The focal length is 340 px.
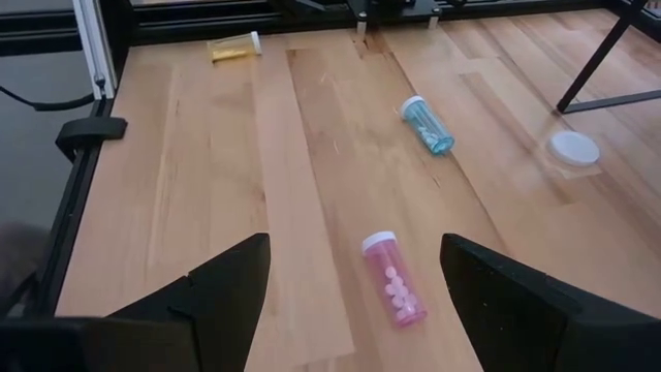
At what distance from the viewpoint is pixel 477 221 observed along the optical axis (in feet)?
0.918

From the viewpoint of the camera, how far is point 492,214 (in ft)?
0.934

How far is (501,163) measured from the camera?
32.2 cm

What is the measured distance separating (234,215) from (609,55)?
0.533m

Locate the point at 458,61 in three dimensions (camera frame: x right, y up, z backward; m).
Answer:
(0.168, 0.163, -0.430)

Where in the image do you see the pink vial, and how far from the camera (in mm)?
(394, 291), 235 mm

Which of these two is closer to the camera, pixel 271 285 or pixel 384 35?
pixel 271 285

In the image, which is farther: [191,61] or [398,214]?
[191,61]

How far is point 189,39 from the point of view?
1.448ft

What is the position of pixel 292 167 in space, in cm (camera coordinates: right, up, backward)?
(-3.3, 1.8, -31.1)

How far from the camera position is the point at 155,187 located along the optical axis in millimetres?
294

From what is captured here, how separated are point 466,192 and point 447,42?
10.34 inches

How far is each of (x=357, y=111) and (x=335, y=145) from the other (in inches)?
2.31

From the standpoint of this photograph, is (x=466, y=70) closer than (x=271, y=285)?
No

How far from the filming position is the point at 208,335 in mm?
64

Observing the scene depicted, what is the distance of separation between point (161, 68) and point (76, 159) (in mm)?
154

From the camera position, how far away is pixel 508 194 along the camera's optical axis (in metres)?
0.298

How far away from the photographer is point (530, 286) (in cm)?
6.9
